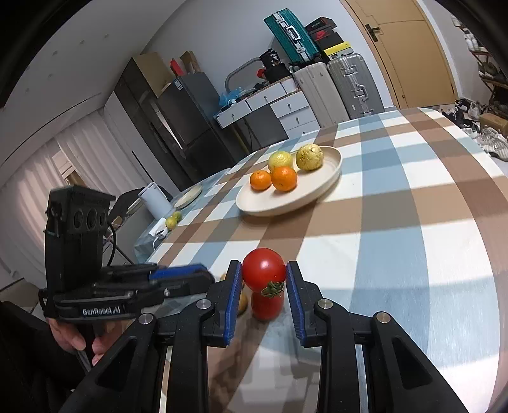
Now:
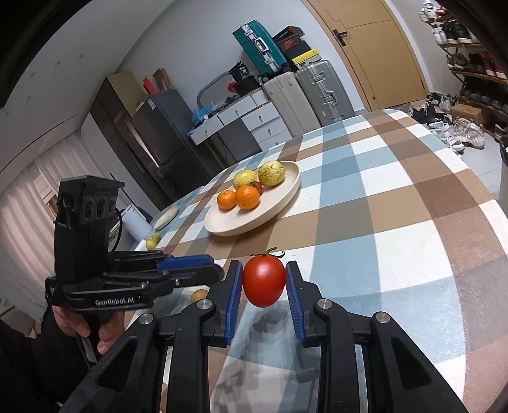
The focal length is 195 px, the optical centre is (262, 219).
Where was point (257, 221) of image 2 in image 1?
[296, 203]
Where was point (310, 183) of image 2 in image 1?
[351, 170]
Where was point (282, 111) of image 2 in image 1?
[311, 100]
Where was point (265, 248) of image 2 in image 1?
[305, 232]
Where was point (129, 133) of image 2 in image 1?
[153, 114]
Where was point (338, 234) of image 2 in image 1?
[384, 223]
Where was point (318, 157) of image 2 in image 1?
[357, 146]
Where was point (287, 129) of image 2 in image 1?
[316, 120]
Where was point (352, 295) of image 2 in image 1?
[402, 286]
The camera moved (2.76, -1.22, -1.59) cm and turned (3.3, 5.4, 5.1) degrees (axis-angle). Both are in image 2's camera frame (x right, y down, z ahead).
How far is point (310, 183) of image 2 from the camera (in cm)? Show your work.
Match in image 1: (351, 170)
Lens distortion: too large to triangulate
Depth by eye: about 31.2 cm
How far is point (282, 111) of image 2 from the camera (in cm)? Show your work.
Match in image 1: (311, 100)
Lens distortion: too large to triangulate
Depth by eye: about 161.7 cm
